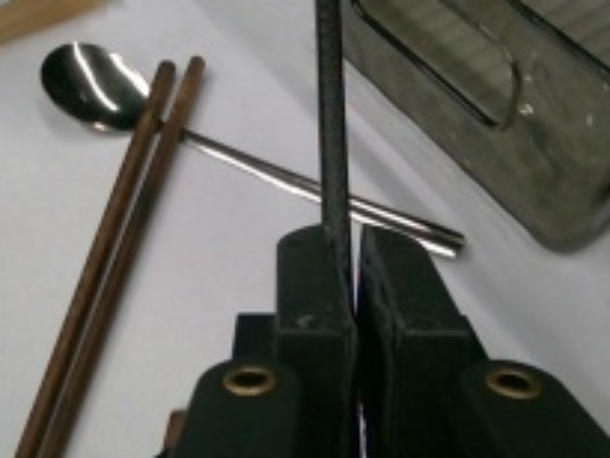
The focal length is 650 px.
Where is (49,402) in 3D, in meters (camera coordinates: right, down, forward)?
(-0.078, 0.053, 0.195)

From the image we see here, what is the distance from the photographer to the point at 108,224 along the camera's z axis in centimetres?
23.0

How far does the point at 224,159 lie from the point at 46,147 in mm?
78

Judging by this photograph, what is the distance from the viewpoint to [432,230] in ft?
0.720

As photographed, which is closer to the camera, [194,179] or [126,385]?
[126,385]

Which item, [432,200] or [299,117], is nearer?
[432,200]

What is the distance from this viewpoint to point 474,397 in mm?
65

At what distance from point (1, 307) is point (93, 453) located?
6.6 cm

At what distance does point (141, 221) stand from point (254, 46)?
0.334 ft

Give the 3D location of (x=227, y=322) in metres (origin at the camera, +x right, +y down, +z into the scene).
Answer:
(-0.025, 0.030, 0.210)

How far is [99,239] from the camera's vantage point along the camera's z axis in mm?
227

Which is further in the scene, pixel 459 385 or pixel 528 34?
pixel 528 34

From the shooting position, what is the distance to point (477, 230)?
221 millimetres

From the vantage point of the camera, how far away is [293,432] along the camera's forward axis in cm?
5.8

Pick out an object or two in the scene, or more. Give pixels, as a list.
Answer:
- thin black chopstick (328,63)

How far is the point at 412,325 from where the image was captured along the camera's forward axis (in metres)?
0.072

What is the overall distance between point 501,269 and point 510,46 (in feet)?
0.236

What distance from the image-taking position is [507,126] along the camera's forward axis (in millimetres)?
199
